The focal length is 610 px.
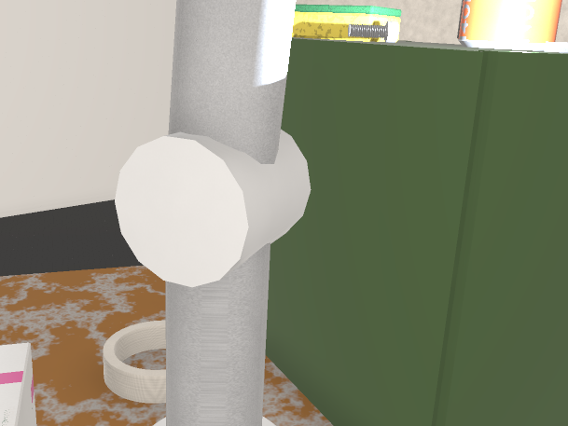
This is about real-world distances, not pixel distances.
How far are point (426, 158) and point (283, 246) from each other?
0.620ft

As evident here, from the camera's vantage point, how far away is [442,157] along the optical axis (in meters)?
0.331

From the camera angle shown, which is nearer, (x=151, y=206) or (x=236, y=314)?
(x=151, y=206)

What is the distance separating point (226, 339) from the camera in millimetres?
322

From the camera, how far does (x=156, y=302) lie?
64.4 centimetres

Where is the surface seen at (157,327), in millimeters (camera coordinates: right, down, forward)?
(-114, 103, 546)

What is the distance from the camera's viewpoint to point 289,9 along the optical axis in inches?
11.30

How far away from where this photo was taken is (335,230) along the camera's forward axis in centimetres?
43.1

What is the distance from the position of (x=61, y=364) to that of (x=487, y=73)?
1.354 feet

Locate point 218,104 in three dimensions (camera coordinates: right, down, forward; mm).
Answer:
(-30, -50, 284)

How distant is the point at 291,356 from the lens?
20.00 inches

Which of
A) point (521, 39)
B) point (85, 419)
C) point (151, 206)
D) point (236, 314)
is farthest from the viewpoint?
point (85, 419)

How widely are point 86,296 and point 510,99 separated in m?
0.492

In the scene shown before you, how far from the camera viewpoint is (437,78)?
328 mm

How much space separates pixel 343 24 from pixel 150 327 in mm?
308

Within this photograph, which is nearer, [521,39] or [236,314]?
[236,314]

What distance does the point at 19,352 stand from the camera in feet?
0.878

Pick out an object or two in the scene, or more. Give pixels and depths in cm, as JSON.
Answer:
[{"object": "sponge", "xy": [339, 20], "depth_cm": 49.3}, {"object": "bolt", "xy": [376, 31], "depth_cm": 46.4}]
